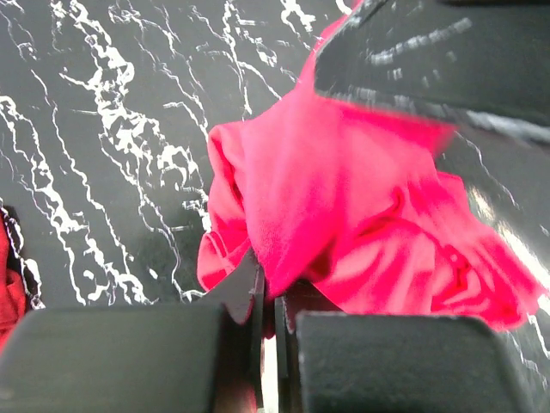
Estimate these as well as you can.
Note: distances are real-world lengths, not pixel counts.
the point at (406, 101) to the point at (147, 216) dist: 297 mm
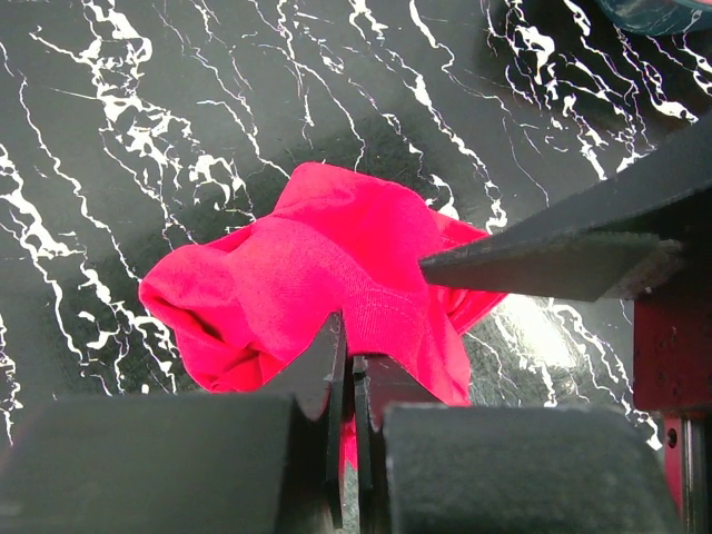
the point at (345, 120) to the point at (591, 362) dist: 285 mm
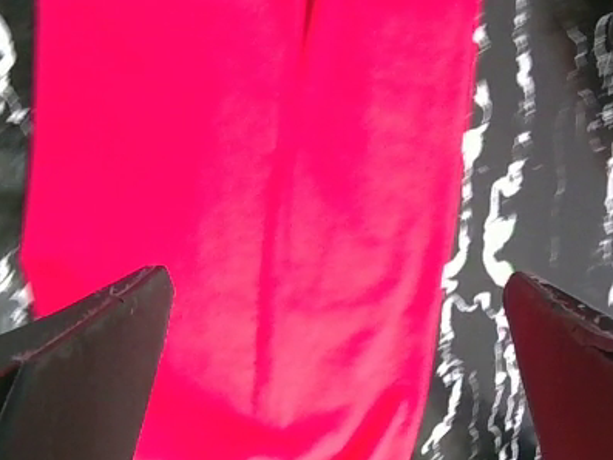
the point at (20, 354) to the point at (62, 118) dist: 164 mm
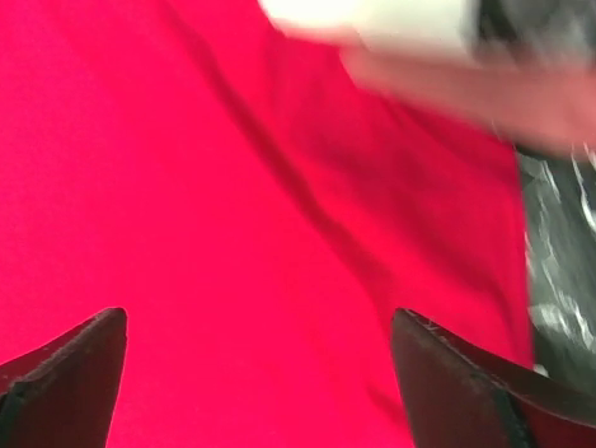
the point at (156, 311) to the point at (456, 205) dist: 199 mm
